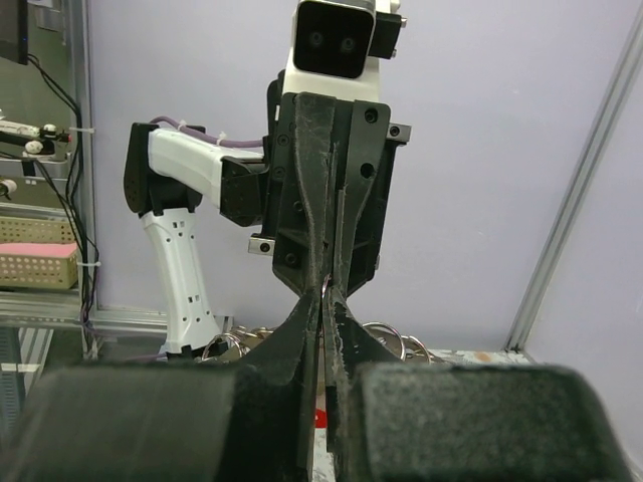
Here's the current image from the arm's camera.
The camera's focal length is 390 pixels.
What distance is pixel (x=378, y=273) from the camera at? No need to be exact. Write numbers in words. ninety centimetres
Is pixel (x=269, y=40) more in the foreground than pixel (x=438, y=272)? Write 1 for yes and 0 for no. 1
Measure pixel (x=378, y=273) to pixel (x=72, y=291), straight line. No need to be exact. Write numbers in words. sixty-eight centimetres
Measure the straight-line distance from pixel (x=438, y=272) to pixel (x=315, y=184). No need to be exact. Write numbers in words. seventy-eight centimetres
Which one is farther, camera-wise: pixel (x=315, y=184) or pixel (x=72, y=291)? pixel (x=72, y=291)
